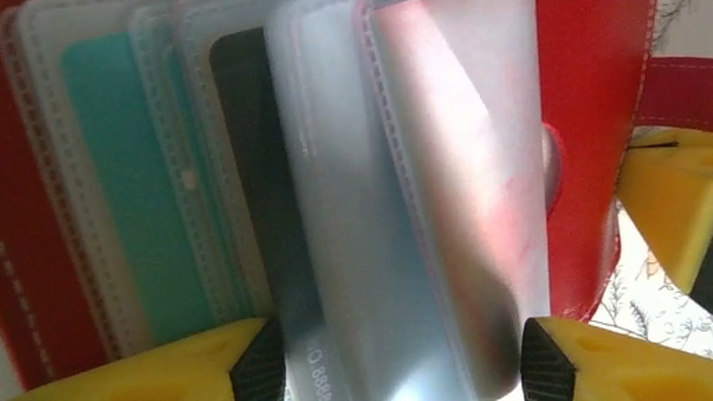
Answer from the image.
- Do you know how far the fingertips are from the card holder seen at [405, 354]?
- From the fingertips, the distance to the card holder seen at [405, 354] comes to 0.2 cm.
